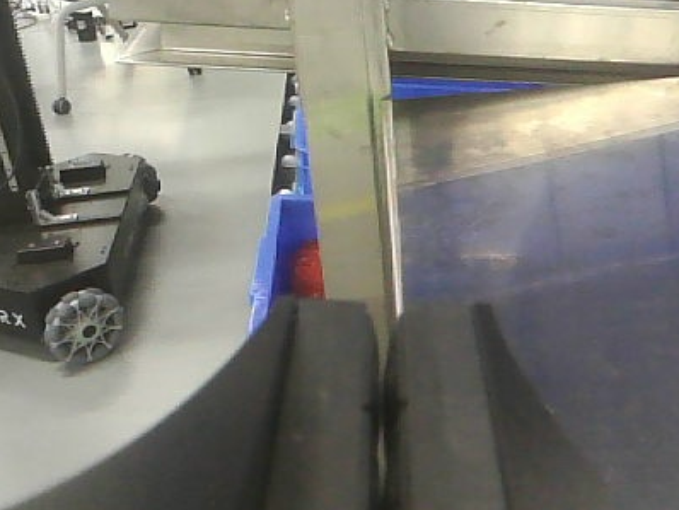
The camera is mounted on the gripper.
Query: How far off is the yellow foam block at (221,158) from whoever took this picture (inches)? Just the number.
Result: Can't see any yellow foam block.
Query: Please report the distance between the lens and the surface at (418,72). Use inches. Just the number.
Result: 23.9
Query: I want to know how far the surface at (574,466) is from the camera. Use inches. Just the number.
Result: 3.3
